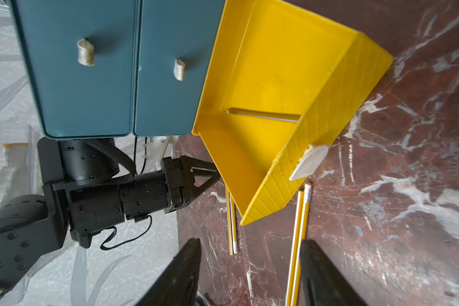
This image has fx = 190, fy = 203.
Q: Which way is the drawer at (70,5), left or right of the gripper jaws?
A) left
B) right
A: A
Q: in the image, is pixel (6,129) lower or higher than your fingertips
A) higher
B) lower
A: A
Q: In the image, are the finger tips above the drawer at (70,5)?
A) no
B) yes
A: A
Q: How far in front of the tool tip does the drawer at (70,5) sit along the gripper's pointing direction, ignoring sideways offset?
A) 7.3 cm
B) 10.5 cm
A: B
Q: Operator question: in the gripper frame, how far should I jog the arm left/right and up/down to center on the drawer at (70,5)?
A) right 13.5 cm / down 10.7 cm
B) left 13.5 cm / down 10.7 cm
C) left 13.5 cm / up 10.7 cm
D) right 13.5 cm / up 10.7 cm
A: C
